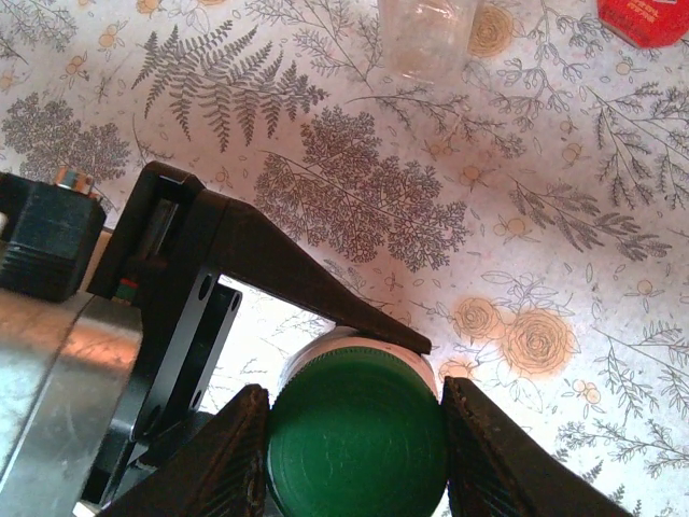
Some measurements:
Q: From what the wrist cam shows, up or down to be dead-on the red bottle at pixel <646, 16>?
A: Up.
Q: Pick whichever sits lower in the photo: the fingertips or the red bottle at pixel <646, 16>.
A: The fingertips.
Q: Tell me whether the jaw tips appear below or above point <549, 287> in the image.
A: Below.
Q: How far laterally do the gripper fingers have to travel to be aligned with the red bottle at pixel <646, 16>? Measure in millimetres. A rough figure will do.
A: Right 183 millimeters.
